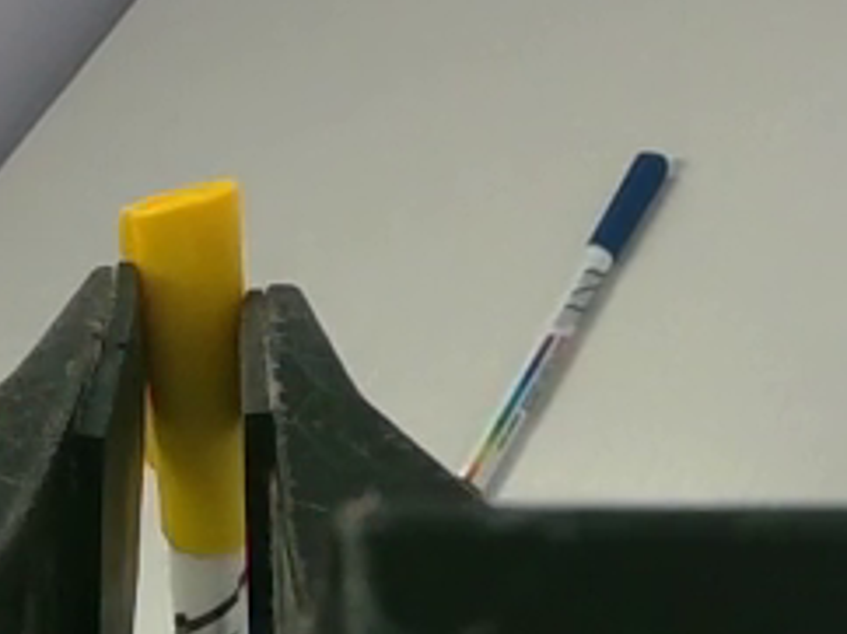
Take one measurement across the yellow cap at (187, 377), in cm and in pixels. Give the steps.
Real size ≈ 4.1 cm
Opposite edges: (179, 189), (196, 553)
Size in the image = √((196 - 179)² + (553 - 189)²) = 364 px
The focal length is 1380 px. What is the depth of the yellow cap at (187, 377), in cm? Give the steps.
Distance = focal length · real size / size in the image = 1380 · 4.1 / 364 = 15.5 cm
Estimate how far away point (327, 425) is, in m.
0.100
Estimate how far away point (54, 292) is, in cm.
66.8
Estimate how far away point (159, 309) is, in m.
0.145
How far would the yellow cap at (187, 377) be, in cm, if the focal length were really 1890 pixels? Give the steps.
Distance = focal length · real size / size in the image = 1890 · 4.1 / 364 = 21.3 cm
